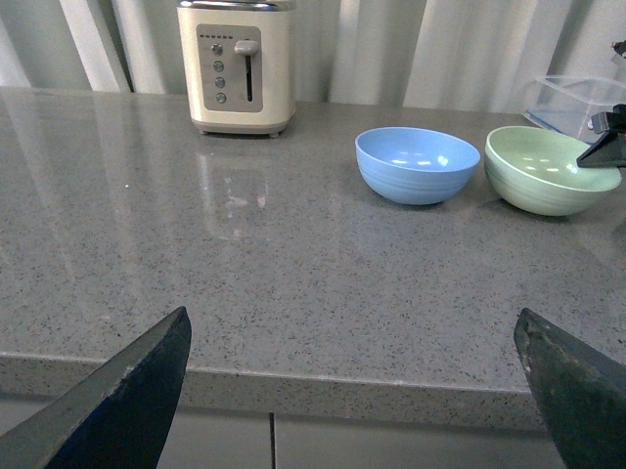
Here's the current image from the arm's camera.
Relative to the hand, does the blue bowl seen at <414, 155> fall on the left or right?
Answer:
right
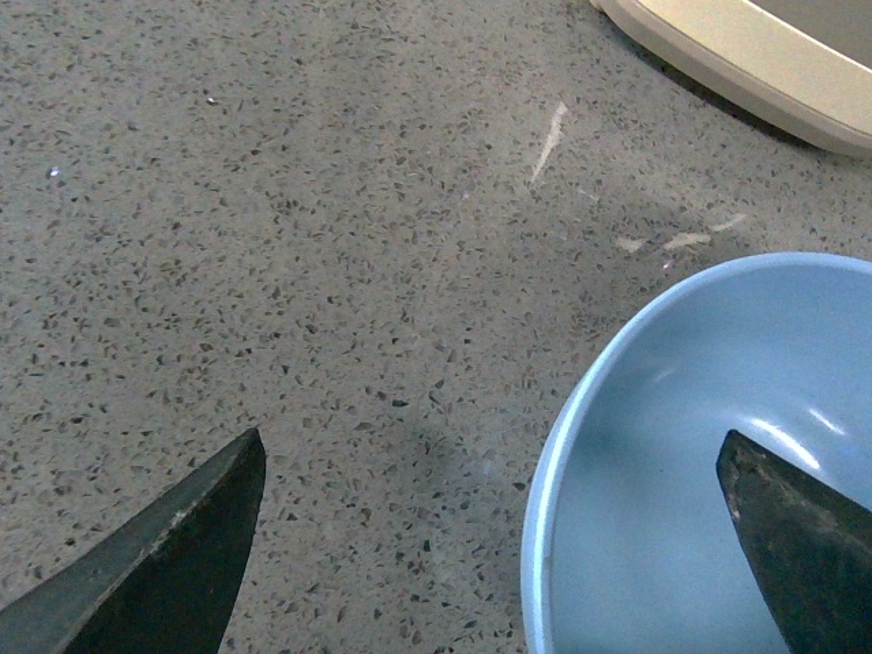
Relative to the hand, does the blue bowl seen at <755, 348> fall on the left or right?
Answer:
right
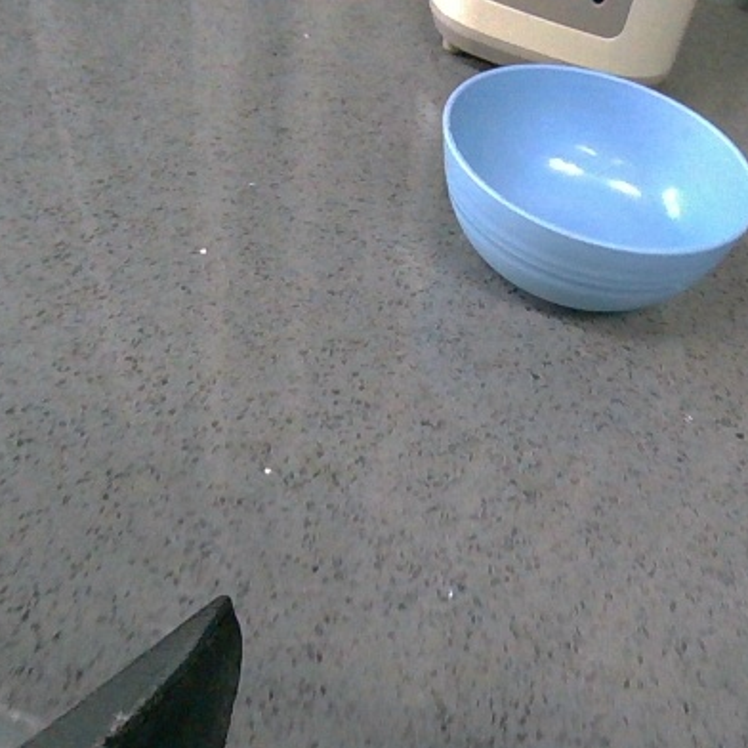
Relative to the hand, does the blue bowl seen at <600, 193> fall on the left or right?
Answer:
right
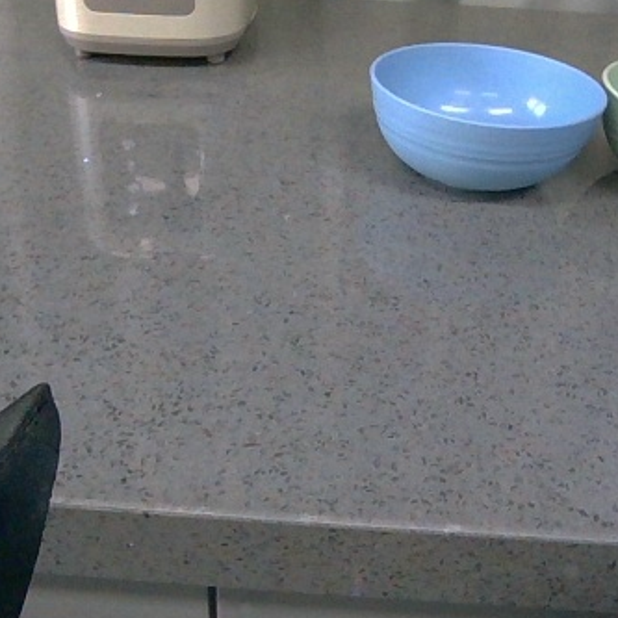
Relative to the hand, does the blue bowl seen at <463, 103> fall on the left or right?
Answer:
right
